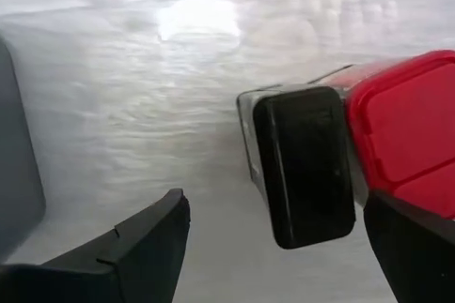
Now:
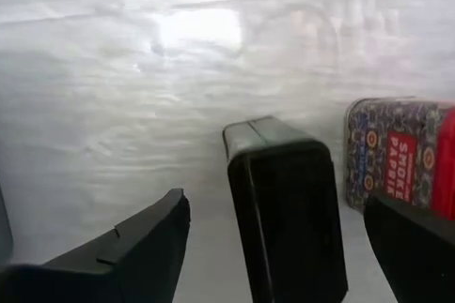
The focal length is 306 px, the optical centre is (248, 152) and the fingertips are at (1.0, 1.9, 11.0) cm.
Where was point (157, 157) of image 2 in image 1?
[176, 123]
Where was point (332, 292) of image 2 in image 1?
[342, 222]
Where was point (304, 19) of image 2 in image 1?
[302, 4]
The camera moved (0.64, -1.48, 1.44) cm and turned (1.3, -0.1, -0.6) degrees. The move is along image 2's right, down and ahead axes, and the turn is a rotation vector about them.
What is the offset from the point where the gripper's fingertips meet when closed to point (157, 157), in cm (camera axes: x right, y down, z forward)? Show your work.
In image 1: (176, 123)
Lens distortion: small
With the camera's turn undone = (176, 123) rotated by (-1.3, 0.1, 0.6) degrees = (177, 129)
Shift in y = 129 - 157 = -28 px
Pixels from centre = 129 - 152 = -23 px
Depth = (focal length * move down - pixels from centre * move ahead) / shift = (306 * (-1.48) - (-23) * 1.44) / (-28) = (-452.88 - (-33.12)) / (-28) = -419.76 / (-28) = 15.0 cm
Right of the camera = (x - centre x) * depth / focal length = (157 - 248) * 15.0 / 306 = -4.5 cm
Down from the camera = (y - centre y) * depth / focal length = (157 - 152) * 15.0 / 306 = 0.2 cm
Offset = (right, down, depth) - fingertips = (-4.5, 0.2, 15.0) - (1.0, 1.9, 11.0) = (-5.5, -1.7, 4.0) cm
Would the fingertips close on that exact spot? no
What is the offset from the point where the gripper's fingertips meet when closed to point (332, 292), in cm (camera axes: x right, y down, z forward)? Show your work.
In image 1: (342, 222)
Lens distortion: small
With the camera's turn undone = (342, 222) rotated by (-1.3, 0.1, 0.6) degrees = (342, 230)
Shift in y = 230 - 292 = -62 px
Pixels from centre = 230 - 152 = 78 px
Depth = (focal length * move down - pixels from centre * move ahead) / shift = (306 * (-1.48) - 78 * 1.44) / (-62) = (-452.88 - 112.32) / (-62) = -565.2 / (-62) = 9.1 cm
Right of the camera = (x - centre x) * depth / focal length = (332 - 248) * 9.1 / 306 = 2.5 cm
Down from the camera = (y - centre y) * depth / focal length = (292 - 152) * 9.1 / 306 = 4.2 cm
Offset = (right, down, depth) - fingertips = (2.5, 4.2, 9.1) - (1.0, 1.9, 11.0) = (1.5, 2.3, -1.9) cm
Would the fingertips close on that exact spot? maybe
